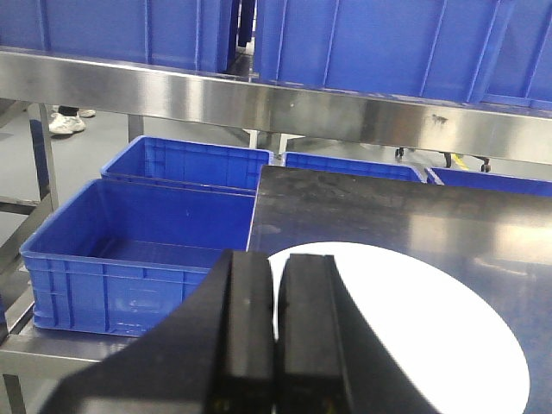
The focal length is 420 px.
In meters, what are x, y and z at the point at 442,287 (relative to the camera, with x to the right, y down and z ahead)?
(0.136, 0.078, 0.333)

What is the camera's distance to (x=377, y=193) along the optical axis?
526 millimetres

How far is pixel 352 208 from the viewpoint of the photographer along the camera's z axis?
0.48 meters

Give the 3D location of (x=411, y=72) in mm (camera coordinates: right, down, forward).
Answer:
(189, -151, 565)

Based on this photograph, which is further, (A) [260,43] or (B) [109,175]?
(B) [109,175]

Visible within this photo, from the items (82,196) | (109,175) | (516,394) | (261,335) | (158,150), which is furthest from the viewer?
(158,150)

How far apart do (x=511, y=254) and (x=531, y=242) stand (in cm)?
4.6

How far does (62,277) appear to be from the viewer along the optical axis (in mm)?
752

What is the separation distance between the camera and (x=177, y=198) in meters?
1.05

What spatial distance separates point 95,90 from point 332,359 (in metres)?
0.55

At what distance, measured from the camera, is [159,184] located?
1.06 meters

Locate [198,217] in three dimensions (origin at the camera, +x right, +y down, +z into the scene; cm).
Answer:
(-17.2, 7.8, 106.8)

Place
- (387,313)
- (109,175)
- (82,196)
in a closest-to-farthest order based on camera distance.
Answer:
1. (387,313)
2. (82,196)
3. (109,175)

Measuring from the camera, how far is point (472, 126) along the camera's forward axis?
21.29 inches

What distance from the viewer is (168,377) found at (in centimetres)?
6.3

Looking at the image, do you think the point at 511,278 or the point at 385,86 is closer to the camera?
the point at 511,278

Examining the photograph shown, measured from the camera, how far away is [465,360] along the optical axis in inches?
11.42

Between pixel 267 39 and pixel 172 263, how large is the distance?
645mm

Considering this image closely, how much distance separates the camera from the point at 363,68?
566 millimetres

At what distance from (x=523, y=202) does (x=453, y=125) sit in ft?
0.42

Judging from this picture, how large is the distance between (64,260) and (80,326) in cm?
15.2

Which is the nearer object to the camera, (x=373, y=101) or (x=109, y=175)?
(x=373, y=101)
